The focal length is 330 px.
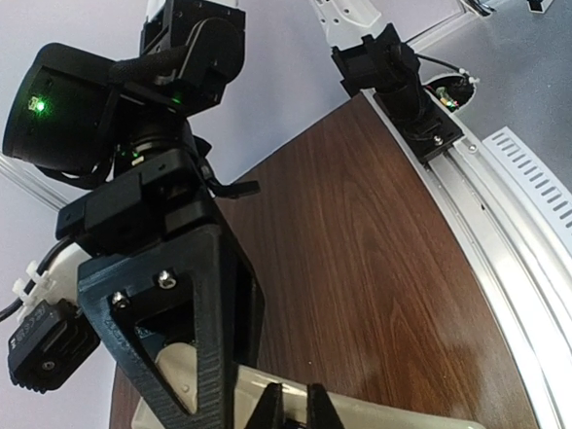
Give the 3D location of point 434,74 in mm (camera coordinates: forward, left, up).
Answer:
(459, -237, 228)

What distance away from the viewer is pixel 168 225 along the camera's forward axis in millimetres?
116

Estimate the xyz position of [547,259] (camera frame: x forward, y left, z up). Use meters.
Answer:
(0.226, -0.233, -0.038)

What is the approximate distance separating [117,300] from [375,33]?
1.159 feet

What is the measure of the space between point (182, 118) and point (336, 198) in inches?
11.53

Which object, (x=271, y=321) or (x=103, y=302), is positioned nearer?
(x=103, y=302)

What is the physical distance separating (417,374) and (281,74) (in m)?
0.541

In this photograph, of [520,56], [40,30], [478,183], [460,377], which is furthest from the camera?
[40,30]

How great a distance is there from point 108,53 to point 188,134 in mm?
507

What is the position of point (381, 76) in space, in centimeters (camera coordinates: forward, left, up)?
(35.5, -11.3, 16.5)

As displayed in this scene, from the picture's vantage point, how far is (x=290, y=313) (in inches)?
15.33

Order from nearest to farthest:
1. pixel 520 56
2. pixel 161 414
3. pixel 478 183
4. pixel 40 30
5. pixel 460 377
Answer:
1. pixel 161 414
2. pixel 460 377
3. pixel 478 183
4. pixel 520 56
5. pixel 40 30

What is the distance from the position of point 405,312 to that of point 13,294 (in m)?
0.746

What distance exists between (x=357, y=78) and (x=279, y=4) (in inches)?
10.18

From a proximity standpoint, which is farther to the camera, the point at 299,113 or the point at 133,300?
the point at 299,113

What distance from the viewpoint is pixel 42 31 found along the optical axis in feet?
1.493

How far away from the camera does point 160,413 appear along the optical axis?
0.296ft

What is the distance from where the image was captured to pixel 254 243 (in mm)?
517

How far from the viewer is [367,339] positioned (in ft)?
1.008

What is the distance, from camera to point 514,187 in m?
0.283

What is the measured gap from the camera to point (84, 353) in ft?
0.456

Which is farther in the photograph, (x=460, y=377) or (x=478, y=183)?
(x=478, y=183)

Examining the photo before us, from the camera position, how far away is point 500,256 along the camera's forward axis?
0.260m
